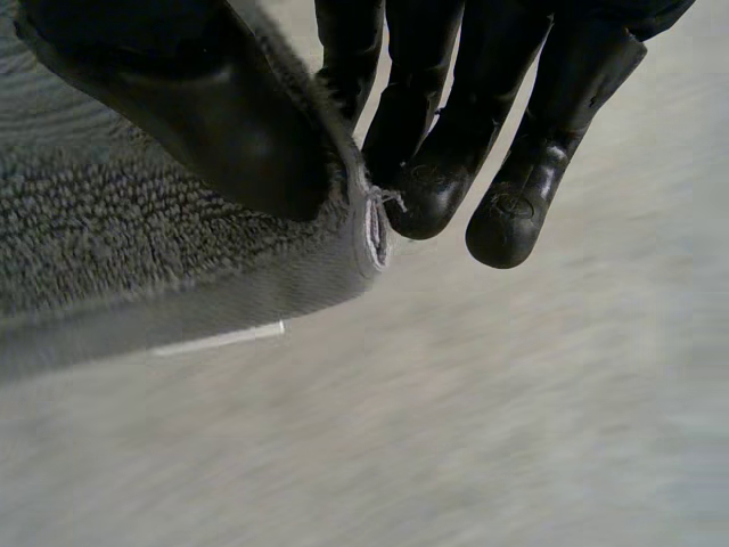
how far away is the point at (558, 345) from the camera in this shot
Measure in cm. 60.8
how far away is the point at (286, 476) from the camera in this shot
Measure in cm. 52.7
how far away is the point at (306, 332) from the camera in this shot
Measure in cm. 53.0
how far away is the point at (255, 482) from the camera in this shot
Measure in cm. 51.7
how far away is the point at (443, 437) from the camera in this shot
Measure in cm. 57.5
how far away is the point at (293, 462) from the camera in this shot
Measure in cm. 52.9
